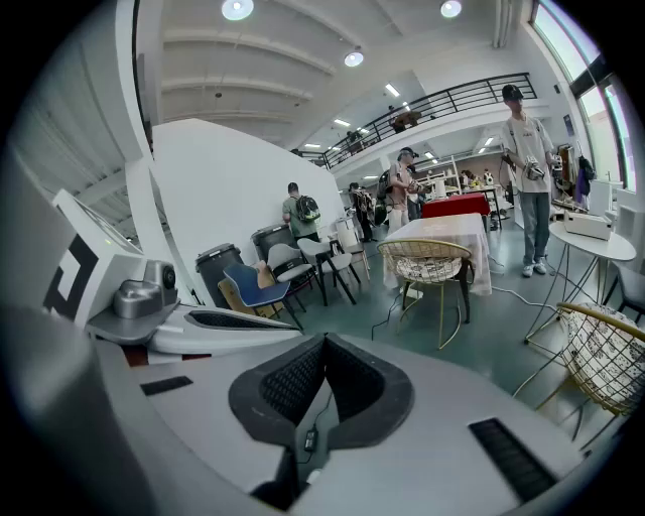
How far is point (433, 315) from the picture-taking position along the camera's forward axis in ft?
3.285

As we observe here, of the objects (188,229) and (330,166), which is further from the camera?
(330,166)

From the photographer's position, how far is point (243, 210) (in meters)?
2.233

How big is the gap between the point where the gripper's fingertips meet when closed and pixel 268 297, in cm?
139.2

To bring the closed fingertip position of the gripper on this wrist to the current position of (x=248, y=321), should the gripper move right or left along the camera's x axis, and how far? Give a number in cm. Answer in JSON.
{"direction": "left", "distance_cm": 5.8}

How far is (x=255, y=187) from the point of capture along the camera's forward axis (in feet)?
7.872

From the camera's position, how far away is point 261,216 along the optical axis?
8.062ft

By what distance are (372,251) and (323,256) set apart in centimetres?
177.7

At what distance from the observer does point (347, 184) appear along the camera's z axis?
5171mm

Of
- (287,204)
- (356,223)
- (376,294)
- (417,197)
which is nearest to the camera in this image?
(376,294)

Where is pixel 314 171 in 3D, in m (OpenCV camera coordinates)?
(-0.264, -2.183, 3.515)

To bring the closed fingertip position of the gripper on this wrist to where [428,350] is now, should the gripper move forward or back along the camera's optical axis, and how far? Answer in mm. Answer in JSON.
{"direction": "forward", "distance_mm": 663}

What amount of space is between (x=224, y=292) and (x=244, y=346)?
1.871m

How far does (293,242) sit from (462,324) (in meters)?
2.203

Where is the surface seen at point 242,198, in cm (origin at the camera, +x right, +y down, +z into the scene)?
(-136.3, -99.6, 222.2)

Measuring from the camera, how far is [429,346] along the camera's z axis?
0.792m

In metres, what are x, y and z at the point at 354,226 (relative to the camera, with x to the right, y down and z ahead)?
(0.729, -0.821, 3.767)

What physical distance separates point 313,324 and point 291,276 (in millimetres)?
616

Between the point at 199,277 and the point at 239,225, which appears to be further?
the point at 239,225

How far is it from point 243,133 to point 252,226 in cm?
192.0

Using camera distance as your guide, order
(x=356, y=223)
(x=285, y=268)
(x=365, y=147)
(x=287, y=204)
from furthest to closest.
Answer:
(x=365, y=147)
(x=356, y=223)
(x=287, y=204)
(x=285, y=268)

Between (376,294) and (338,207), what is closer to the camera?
(376,294)

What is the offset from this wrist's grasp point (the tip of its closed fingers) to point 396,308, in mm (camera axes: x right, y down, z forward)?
(644, 398, 1150)

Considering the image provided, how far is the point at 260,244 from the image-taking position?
6.790ft

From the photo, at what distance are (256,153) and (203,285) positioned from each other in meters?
2.498

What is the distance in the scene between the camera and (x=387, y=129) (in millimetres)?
3818

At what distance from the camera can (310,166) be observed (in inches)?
135.09
